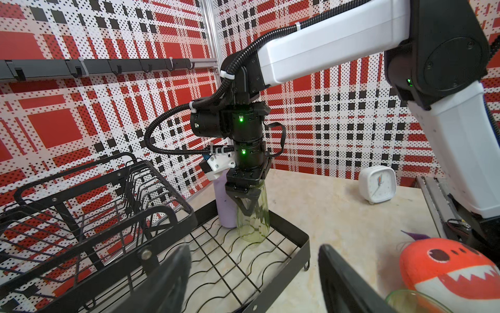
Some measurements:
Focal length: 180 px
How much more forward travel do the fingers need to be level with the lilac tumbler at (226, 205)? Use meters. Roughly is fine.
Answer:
Looks like 0.29 m.
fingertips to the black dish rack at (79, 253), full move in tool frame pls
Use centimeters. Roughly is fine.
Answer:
Shift 13 cm to the left, 4 cm down and 3 cm forward.
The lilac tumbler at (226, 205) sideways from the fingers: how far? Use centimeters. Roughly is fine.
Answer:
From here, 7 cm to the left.
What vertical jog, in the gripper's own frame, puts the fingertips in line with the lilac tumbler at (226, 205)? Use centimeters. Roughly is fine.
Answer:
The up/down move of the end effector in its own frame that lines it up with the lilac tumbler at (226, 205) is 23 cm down.
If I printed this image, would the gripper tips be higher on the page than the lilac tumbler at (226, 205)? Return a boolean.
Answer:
False.
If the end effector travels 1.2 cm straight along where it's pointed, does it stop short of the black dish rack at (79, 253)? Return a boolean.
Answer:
true
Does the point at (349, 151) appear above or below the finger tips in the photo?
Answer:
The point at (349, 151) appears above the finger tips in the photo.
